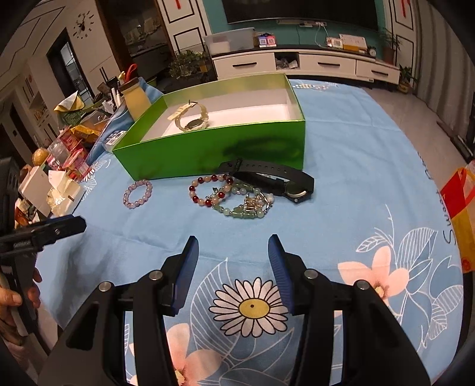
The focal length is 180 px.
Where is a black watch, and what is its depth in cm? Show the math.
Pixel: (296, 186)
Edges: (225, 161), (313, 191)
Size in pixels = √((313 − 225)² + (191 − 161)²) = 93 px
True size ≈ 10.5 cm
Depth = focal length × true size ÷ size in pixels = 180 × 10.5 ÷ 93 = 20.3 cm
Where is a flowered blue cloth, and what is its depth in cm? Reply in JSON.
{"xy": [373, 221], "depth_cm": 15.8}
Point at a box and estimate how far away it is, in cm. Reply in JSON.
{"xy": [256, 117], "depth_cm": 32.7}
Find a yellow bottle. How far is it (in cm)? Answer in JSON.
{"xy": [137, 102], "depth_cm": 41.1}
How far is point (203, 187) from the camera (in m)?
0.24
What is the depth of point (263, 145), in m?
0.20
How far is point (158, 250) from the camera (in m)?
0.19
